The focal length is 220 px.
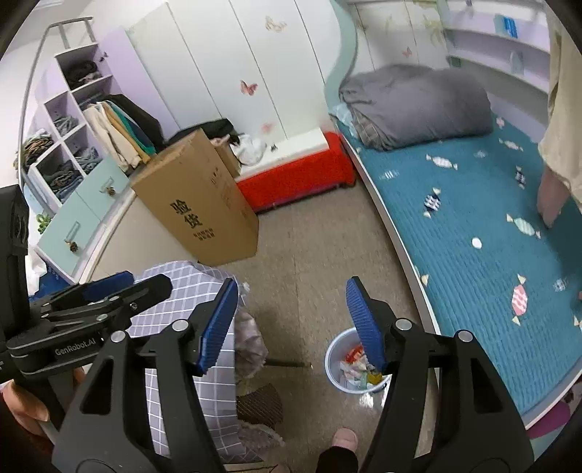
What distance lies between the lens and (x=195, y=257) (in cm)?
149.4

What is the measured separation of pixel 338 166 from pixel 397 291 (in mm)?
880

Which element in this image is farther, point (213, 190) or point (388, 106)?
point (213, 190)

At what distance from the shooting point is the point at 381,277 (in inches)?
41.75

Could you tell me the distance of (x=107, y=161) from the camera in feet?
3.134

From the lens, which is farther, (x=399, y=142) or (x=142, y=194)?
(x=142, y=194)

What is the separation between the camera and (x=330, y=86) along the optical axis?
136.2 centimetres

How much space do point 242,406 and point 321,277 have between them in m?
0.825

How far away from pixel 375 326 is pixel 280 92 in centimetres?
164.9

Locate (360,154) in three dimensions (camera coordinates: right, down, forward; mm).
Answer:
(360, -374, 1121)

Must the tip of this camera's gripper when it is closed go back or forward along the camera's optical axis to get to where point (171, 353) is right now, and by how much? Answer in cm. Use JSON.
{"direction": "back", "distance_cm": 7.2}

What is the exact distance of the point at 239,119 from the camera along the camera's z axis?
1.517 metres

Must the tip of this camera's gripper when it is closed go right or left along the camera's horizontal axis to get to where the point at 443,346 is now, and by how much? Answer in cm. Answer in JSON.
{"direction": "right", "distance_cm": 5.5}

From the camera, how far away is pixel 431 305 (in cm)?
51.8

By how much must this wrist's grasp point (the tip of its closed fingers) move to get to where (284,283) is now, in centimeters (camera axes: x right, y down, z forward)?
(-4.8, 30.0, 111.9)

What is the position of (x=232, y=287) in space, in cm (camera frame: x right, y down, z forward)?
(-3.0, 3.1, 10.6)

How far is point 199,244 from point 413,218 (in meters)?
1.244

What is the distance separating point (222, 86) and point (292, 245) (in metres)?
1.225

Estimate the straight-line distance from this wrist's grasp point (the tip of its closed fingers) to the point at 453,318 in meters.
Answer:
0.576

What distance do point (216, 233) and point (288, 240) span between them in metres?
0.467

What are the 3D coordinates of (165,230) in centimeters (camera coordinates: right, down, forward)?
(-82.1, 3.6, 128.3)

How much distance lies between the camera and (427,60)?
45.19 inches

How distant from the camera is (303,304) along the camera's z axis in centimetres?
111.9

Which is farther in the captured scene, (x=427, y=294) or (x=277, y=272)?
(x=277, y=272)

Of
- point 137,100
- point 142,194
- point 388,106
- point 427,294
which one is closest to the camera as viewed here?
point 427,294

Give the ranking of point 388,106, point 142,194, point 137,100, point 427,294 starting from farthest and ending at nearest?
point 137,100 > point 142,194 > point 388,106 > point 427,294

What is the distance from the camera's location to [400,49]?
3.689 ft
